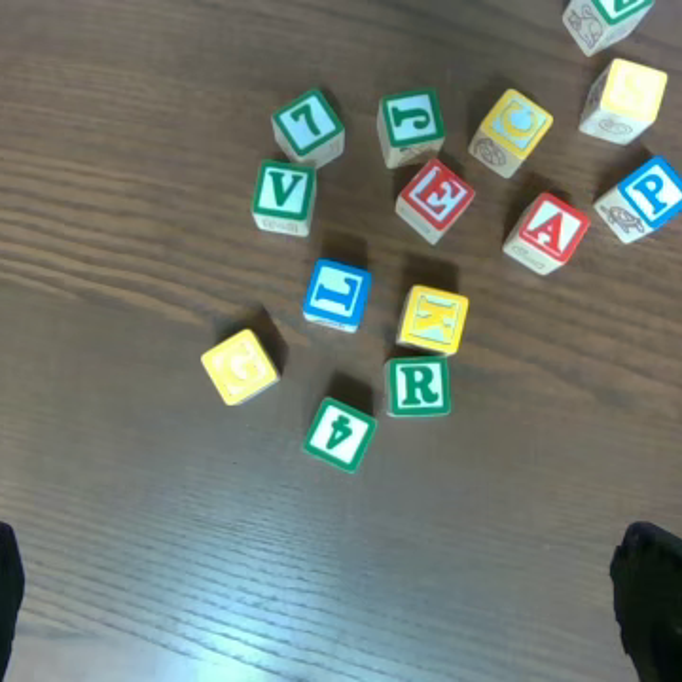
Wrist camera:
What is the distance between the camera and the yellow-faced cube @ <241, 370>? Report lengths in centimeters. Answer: 31.9
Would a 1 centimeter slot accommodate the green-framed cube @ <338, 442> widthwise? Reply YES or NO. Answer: NO
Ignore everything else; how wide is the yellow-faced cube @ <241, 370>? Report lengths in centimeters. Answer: 3.0
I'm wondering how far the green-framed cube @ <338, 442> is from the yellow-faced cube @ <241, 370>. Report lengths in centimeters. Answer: 6.2
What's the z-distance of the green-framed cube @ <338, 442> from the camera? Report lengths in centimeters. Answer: 31.4
